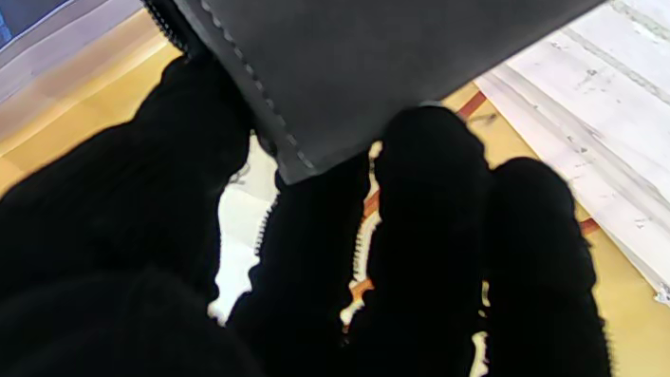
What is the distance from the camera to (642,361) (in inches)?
20.58

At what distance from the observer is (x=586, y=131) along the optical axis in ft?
1.366

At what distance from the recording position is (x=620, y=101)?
349mm

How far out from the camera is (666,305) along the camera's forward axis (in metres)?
0.523

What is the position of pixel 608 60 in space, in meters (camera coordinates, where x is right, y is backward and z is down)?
(0.153, -0.326, -0.075)

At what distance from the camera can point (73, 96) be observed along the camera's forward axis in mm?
540

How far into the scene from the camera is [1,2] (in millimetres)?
568

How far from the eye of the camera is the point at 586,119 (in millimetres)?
402

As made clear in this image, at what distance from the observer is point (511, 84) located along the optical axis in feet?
1.551

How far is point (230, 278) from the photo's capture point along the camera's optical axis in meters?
0.506

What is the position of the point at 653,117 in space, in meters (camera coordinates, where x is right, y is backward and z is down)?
(0.175, -0.328, -0.042)
